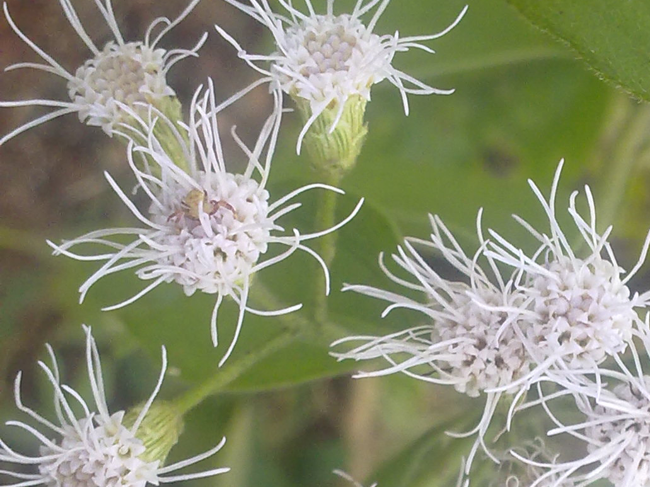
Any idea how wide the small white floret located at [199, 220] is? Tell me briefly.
About 15 mm across.
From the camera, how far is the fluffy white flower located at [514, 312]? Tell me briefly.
Its depth is about 80 mm.
